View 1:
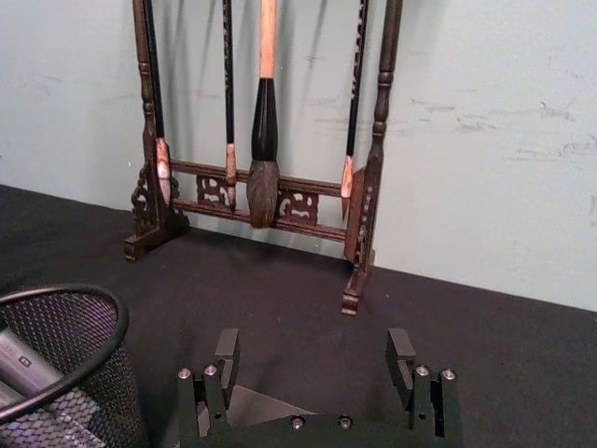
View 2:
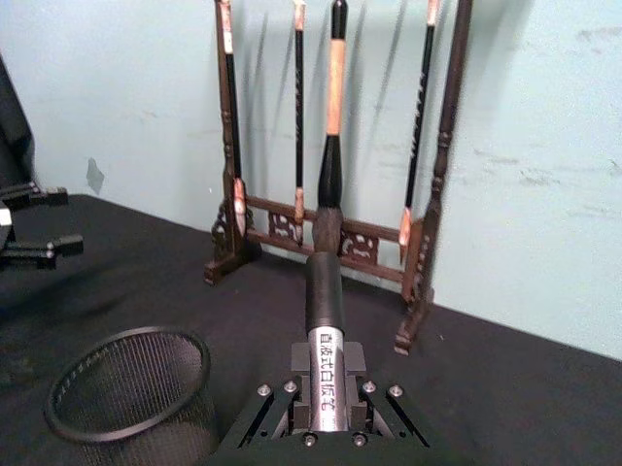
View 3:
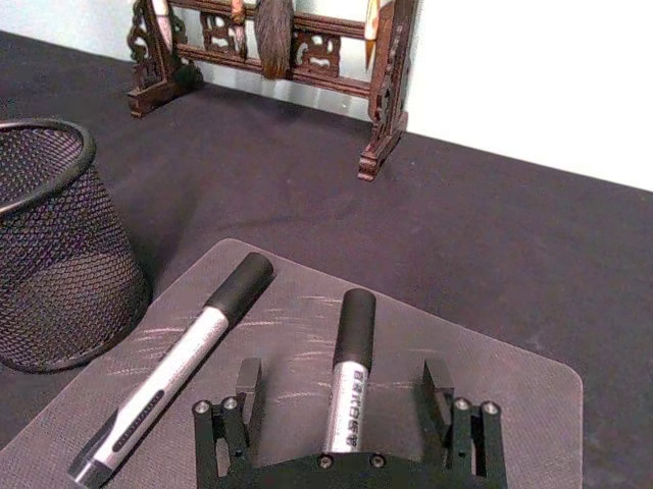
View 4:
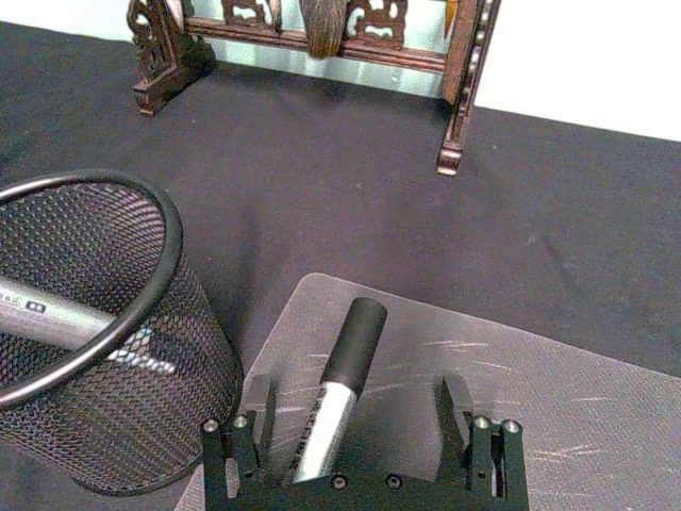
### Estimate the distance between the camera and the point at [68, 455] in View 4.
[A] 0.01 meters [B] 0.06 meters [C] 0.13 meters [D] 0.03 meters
C

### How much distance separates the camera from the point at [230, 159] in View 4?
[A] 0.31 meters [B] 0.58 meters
A

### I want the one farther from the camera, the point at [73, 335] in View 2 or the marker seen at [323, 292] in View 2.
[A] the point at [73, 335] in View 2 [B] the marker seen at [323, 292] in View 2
A

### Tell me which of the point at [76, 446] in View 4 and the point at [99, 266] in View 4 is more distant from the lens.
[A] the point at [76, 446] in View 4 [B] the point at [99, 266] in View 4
B

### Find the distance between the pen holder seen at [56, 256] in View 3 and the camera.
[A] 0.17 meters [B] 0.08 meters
A

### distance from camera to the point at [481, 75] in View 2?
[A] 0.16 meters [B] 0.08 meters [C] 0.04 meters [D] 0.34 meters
D

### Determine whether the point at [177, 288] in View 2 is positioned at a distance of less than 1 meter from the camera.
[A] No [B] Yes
B

